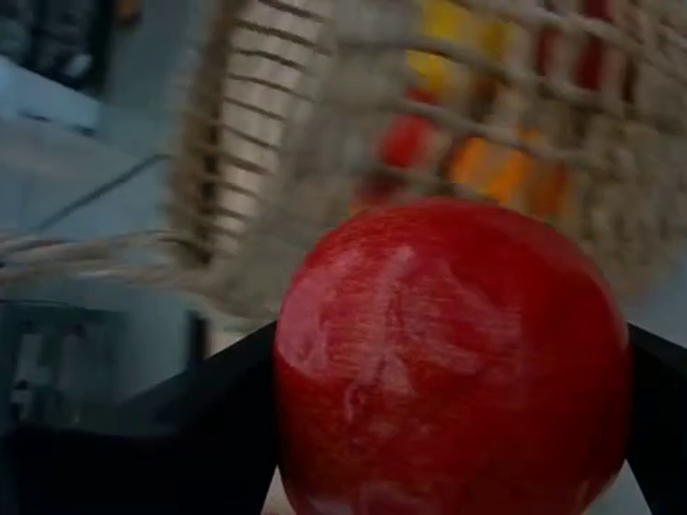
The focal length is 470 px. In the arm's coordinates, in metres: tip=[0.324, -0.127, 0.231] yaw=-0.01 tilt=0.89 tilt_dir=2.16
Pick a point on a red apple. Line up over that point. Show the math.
Red apple: pixel (452, 348)
Going straight down, the gripper lands at: (453, 342)
Gap right in the image ≈ 0.016 m
Gap up in the image ≈ -0.006 m
Image right, in the arm's axes = (cos(yaw), sin(yaw)) = (cos(-0.01), sin(-0.01)) = (1.000, -0.010)
Image up, in the arm's axes = (-sin(yaw), cos(yaw)) = (0.010, 1.000)
Move = gap right · image right + gap up · image up = 0.016 · (1.000, -0.010) + (-0.006) · (0.010, 1.000) = (0.016, -0.006) m
Target = tip + move = (0.324, -0.127) + (0.016, -0.006) = (0.340, -0.133) m
Length of the move = √(0.016² + (-0.006)²) = 0.017 m
Lined up already (within 0.02 m)? 0.017 < 0.02, so yes
